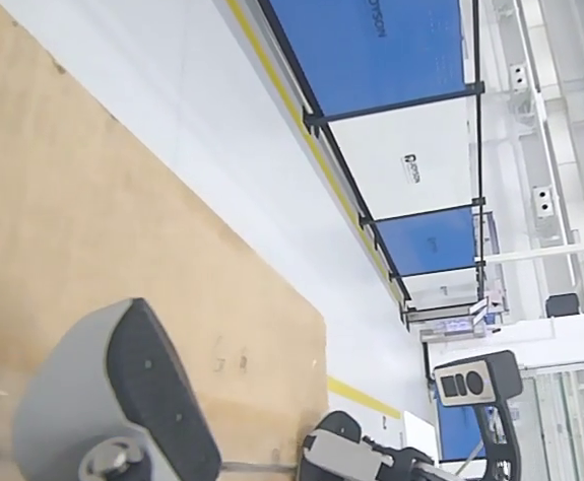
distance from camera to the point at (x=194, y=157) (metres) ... 2.0
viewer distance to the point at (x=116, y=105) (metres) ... 1.6
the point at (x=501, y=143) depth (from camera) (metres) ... 8.7
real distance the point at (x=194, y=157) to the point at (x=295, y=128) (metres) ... 1.3
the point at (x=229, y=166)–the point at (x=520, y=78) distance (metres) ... 8.4
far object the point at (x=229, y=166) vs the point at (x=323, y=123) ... point at (x=323, y=123)
